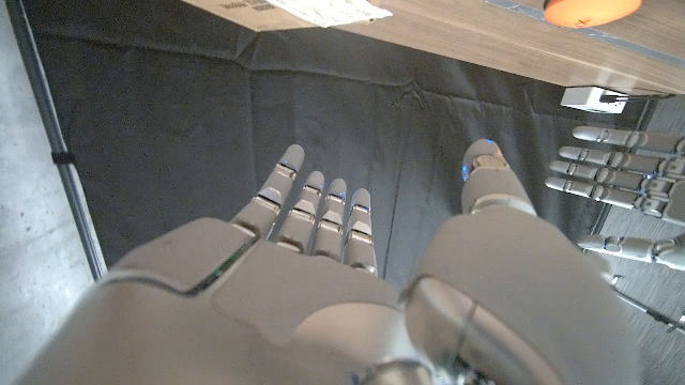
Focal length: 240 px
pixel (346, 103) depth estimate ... 573 millimeters
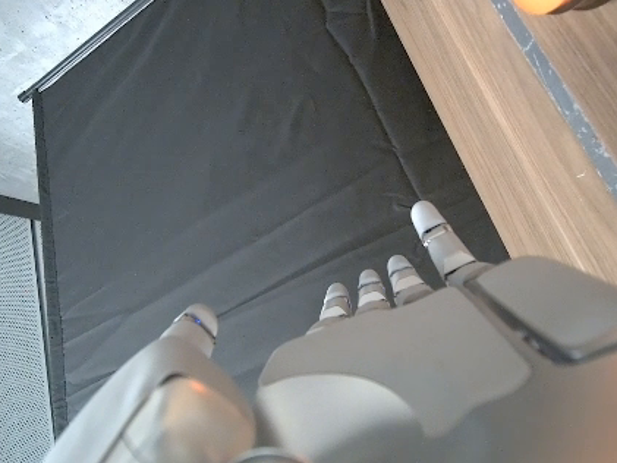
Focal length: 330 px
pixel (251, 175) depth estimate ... 615 millimeters
